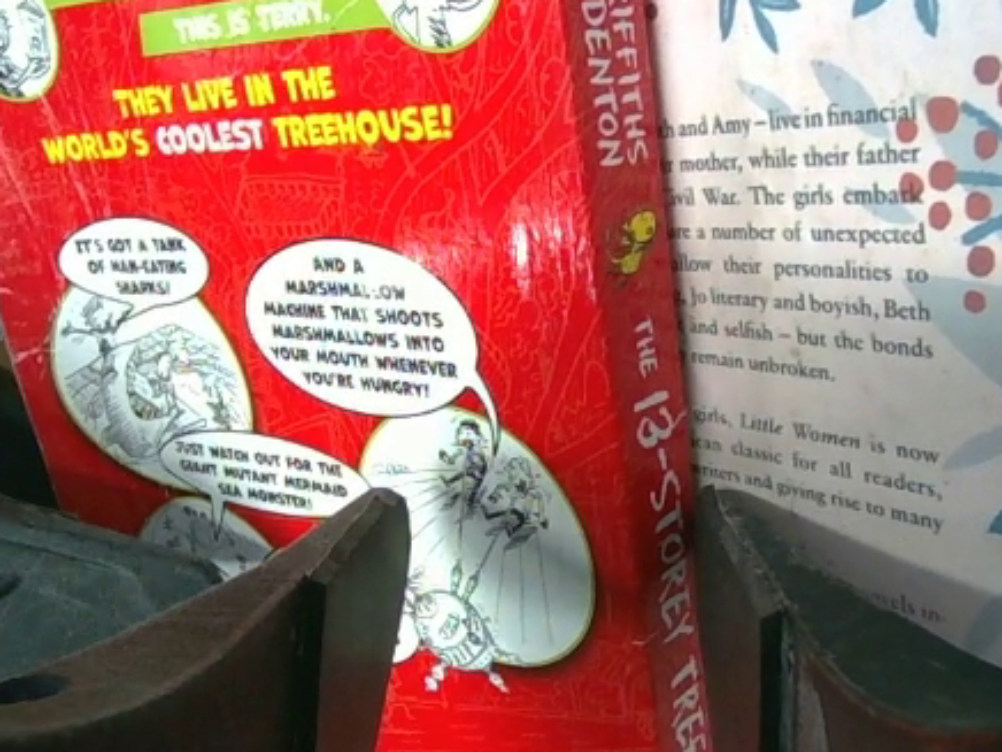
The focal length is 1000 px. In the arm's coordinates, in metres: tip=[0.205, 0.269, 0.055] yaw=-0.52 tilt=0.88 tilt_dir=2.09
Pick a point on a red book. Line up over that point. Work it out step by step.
Red book: at (288, 56)
Where the gripper would land: (544, 512)
Gap right in the image ≈ -0.039 m
Gap up in the image ≈ 0.062 m
Image right, in the arm's axes = (cos(yaw), sin(yaw)) = (cos(-0.52), sin(-0.52)) = (0.868, -0.497)
Image up, in the arm's axes = (-sin(yaw), cos(yaw)) = (0.497, 0.868)
Move = gap right * image right + gap up * image up = -0.039 * (0.868, -0.497) + 0.062 * (0.497, 0.868) = (-0.003, 0.073) m
Target = tip + move = (0.205, 0.269) + (-0.003, 0.073) = (0.202, 0.342) m
Length of the move = sqrt((-0.003)^2 + 0.073^2) = 0.073 m
Already lined up (within 0.02 m)? 0.073 >= 0.02, so no
